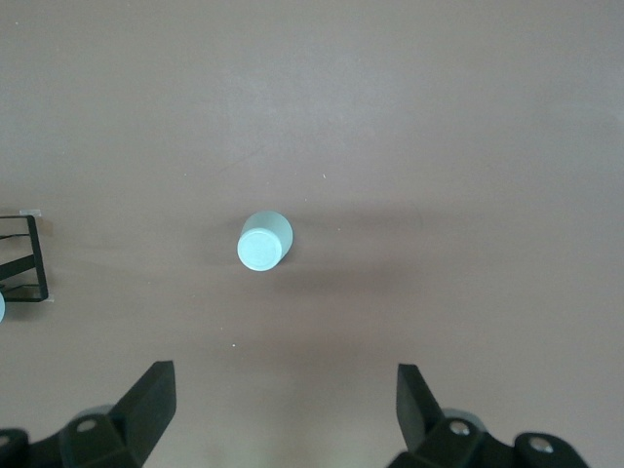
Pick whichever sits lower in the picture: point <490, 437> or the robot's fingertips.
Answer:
Point <490, 437>
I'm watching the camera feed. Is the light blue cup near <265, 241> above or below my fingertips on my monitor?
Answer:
Above
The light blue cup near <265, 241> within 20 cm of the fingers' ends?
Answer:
No
